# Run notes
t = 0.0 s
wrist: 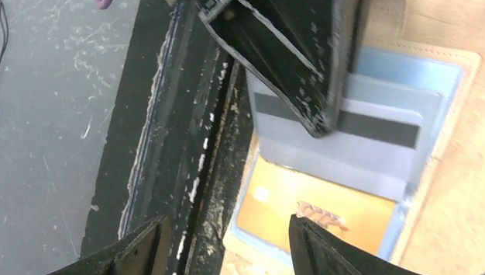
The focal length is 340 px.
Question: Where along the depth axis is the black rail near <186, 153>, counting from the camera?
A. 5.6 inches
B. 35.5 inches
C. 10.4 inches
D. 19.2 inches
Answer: C

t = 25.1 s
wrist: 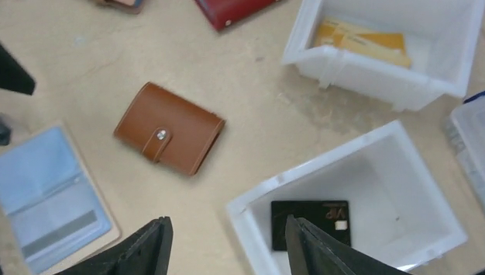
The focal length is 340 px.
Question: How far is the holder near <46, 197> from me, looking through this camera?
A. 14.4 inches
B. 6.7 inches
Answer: A

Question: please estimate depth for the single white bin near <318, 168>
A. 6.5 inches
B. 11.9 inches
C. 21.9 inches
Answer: B

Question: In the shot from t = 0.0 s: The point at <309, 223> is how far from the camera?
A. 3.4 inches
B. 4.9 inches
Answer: B

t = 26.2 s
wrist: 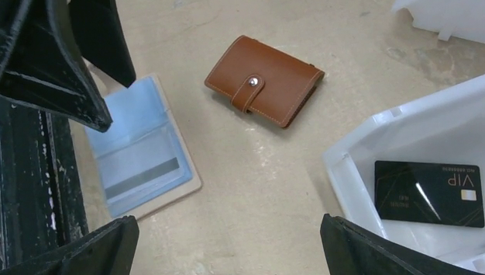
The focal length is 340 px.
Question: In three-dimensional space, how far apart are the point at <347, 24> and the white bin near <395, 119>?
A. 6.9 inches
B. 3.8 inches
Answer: A

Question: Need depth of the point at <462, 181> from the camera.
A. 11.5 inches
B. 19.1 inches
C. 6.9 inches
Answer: A

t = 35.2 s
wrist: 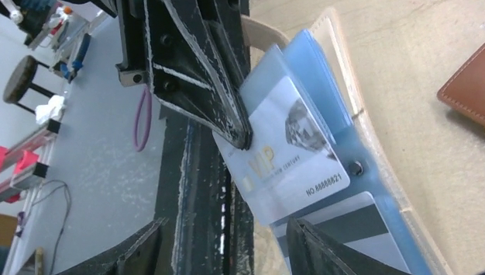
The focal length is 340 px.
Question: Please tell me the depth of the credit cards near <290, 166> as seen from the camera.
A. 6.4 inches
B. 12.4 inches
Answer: A

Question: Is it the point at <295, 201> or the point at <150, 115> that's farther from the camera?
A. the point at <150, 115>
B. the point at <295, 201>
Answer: A

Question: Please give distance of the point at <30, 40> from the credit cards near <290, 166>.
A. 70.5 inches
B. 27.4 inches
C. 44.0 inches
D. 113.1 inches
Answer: A

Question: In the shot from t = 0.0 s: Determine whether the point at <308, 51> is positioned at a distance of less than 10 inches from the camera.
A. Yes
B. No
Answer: A

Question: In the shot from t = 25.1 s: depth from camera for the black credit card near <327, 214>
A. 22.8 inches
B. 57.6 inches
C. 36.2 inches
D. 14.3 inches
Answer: D

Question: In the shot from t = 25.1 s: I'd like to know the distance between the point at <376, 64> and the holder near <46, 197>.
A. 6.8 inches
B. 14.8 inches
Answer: B

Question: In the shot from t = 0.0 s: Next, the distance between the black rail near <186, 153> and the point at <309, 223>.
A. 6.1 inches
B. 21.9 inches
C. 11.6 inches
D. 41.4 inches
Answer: A

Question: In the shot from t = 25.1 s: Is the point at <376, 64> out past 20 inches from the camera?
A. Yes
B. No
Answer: B

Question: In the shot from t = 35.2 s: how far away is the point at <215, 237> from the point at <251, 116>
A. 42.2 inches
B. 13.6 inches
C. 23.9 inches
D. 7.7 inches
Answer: D

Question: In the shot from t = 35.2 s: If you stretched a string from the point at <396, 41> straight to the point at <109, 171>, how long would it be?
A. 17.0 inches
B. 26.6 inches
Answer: A

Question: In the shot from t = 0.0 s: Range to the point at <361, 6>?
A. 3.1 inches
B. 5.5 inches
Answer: B

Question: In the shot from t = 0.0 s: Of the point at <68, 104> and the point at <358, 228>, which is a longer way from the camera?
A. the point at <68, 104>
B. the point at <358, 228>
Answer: A

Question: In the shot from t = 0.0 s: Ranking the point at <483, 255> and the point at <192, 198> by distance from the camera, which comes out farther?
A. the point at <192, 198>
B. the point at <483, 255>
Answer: A

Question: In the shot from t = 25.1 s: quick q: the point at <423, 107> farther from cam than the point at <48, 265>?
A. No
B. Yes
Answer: B

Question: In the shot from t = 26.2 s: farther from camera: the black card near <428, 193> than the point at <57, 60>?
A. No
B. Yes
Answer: B

